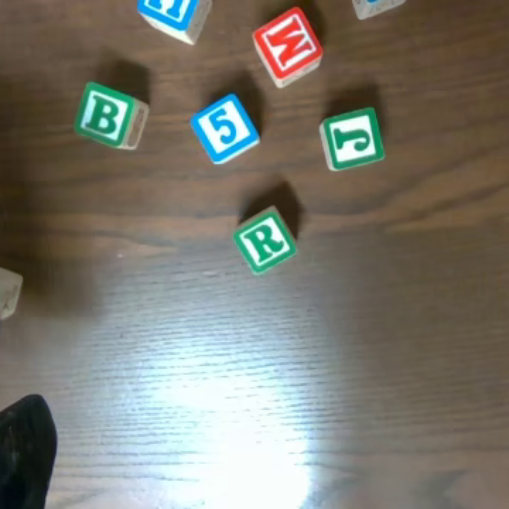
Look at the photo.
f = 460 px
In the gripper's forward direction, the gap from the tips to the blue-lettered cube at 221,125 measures 20 centimetres.
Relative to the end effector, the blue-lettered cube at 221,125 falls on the left.
